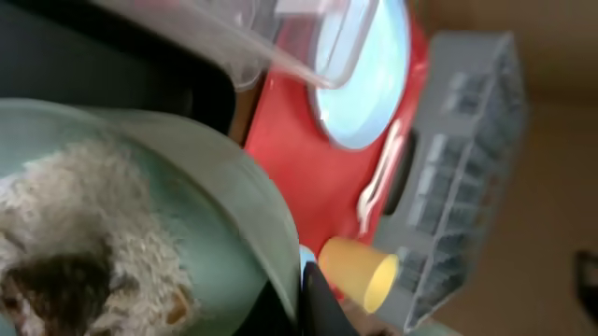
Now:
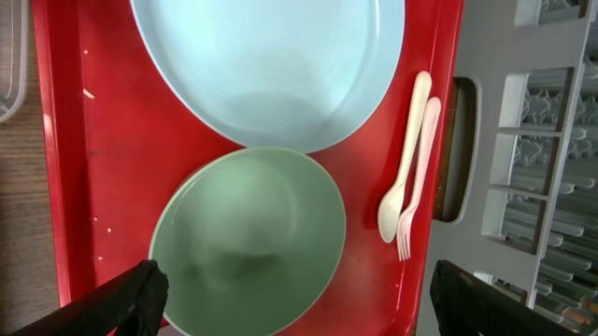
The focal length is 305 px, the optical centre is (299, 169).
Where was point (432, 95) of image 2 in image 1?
[399, 134]
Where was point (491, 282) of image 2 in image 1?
[407, 253]
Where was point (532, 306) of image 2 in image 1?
[428, 266]
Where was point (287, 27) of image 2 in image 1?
[353, 75]
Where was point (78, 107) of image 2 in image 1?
[266, 88]
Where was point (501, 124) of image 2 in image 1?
[429, 160]
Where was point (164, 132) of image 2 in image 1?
[291, 115]
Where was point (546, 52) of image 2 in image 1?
[457, 127]
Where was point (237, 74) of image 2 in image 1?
[329, 93]
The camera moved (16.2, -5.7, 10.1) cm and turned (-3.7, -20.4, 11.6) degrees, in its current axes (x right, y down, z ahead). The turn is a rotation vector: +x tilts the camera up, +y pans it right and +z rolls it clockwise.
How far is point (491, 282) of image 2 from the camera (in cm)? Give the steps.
Same point in image 1: (407, 253)
Lens distortion: small
Corrected for the turn = (407, 253) rotated by (3.7, 20.4, -11.6) degrees = (568, 208)
Parallax in x = 568 - 491 = 77 px
Pixels from centre = 568 - 299 = 269 px
Depth = (focal length * move right - pixels from centre * move ahead) / parallax = (305 * 16.2 - 269 * 10.1) / 77 = (4941 - 2716.9) / 77 = 2224.1 / 77 = 28.9 cm
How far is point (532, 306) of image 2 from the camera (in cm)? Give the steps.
Same point in image 1: (428, 266)
Lens distortion: small
Corrected for the turn = (428, 266) rotated by (3.7, 20.4, -11.6) degrees = (603, 221)
Parallax in y = 221 - 306 = -85 px
Pixels from centre = 221 - 169 = 52 px
Depth = (focal length * move down - pixels from centre * move ahead) / parallax = (305 * (-5.7) - 52 * 10.1) / (-85) = (-1738.5 - 525.2) / (-85) = -2263.7 / (-85) = 26.6 cm
